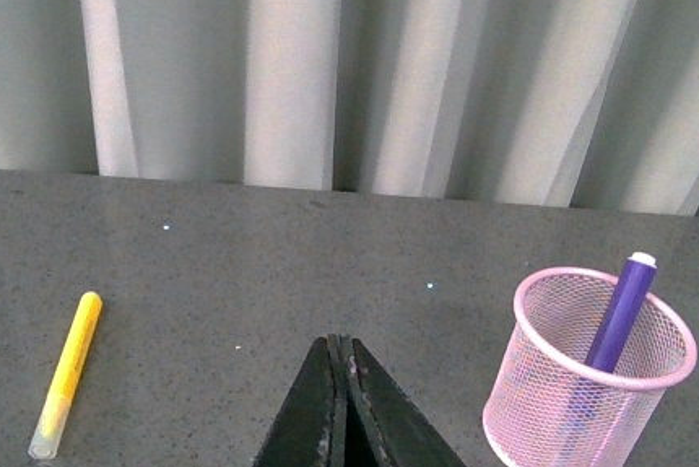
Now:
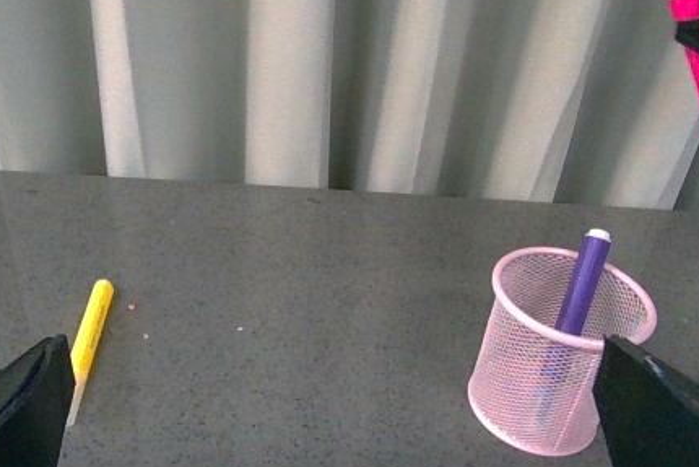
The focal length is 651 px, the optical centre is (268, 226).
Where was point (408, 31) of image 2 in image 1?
[420, 26]
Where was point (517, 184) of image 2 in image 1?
[532, 186]
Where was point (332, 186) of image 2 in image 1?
[336, 188]
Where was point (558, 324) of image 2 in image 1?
[589, 358]
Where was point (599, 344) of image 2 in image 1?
[634, 382]
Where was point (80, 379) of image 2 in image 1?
[63, 406]
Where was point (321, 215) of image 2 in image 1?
[324, 220]
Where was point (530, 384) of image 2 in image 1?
[554, 420]
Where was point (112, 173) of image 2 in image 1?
[104, 172]
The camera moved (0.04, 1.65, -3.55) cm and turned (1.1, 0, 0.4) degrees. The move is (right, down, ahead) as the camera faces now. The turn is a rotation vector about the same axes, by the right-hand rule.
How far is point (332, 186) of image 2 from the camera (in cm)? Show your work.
In image 1: (336, 188)
Lens distortion: small
Without the rotation = (336, 188) rotated by (-1.1, 0, -0.4) degrees = (336, 200)
Shift in y = 200 - 186 = 14 px
Pixels from centre = 200 - 226 = -26 px
Depth = (focal length × move down - pixels from centre × move ahead) / shift = (651 × 1.65 - (-26) × (-3.55)) / 14 = (1074.15 - 92.3) / 14 = 981.85 / 14 = 70.1 cm
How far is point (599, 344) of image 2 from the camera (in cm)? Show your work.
In image 1: (634, 382)
Lens distortion: small
Without the rotation = (634, 382) rotated by (-1.1, 0, -0.4) degrees = (637, 393)
Shift in y = 393 - 344 = 49 px
Pixels from centre = 393 - 226 = 167 px
Depth = (focal length × move down - pixels from centre × move ahead) / shift = (651 × 1.65 - 167 × (-3.55)) / 49 = (1074.15 - (-592.85)) / 49 = 1667 / 49 = 34.0 cm
